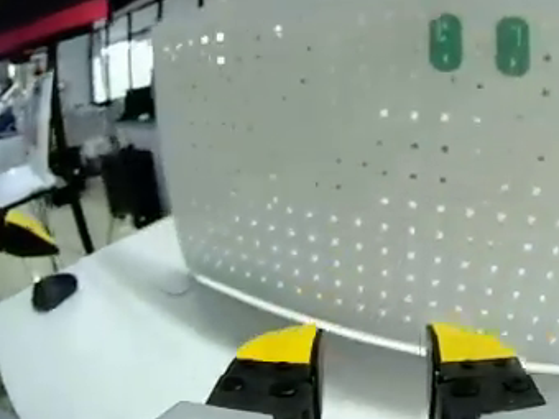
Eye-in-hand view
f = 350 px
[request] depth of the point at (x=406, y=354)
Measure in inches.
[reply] About 13.5 in from the camera.
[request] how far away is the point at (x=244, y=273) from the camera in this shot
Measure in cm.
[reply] The point at (x=244, y=273) sits about 45.2 cm away.
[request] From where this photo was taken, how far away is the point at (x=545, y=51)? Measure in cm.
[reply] The depth is 17.1 cm.
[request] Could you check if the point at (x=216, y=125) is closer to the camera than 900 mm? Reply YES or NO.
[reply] YES.
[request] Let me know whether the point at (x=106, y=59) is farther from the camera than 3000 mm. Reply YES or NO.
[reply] YES.
